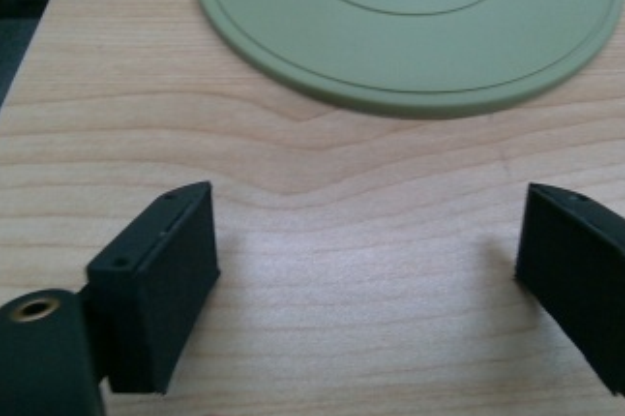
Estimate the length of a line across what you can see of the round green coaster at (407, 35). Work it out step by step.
Physical span: about 12.6 cm
Edges: (223, 35), (610, 35)
Apparent span = 610 - 223 = 387 px
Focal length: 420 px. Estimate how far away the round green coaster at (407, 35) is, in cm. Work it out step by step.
Depth = focal length * physical span / apparent span = 420 * 12.6 / 387 = 13.7 cm
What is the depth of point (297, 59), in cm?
13.1
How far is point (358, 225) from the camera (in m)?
0.107
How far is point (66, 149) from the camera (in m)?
0.119
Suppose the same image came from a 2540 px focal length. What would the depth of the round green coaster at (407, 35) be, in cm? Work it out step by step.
Depth = focal length * physical span / apparent span = 2540 * 12.6 / 387 = 82.7 cm
